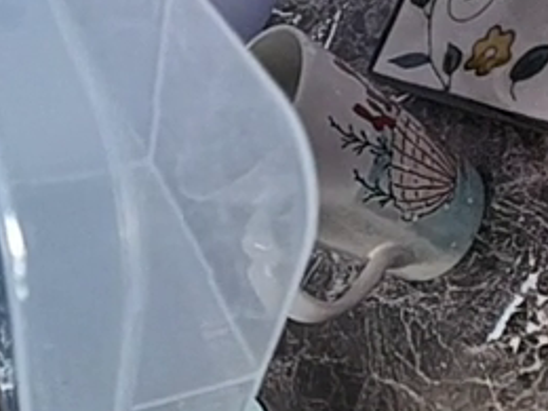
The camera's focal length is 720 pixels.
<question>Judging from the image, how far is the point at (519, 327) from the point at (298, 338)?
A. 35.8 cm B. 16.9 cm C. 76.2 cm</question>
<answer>B</answer>
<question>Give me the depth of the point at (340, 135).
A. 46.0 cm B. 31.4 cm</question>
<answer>B</answer>
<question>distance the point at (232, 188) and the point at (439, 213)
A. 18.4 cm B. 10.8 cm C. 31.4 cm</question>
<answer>C</answer>
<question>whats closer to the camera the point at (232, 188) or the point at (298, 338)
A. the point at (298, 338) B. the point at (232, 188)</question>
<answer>B</answer>
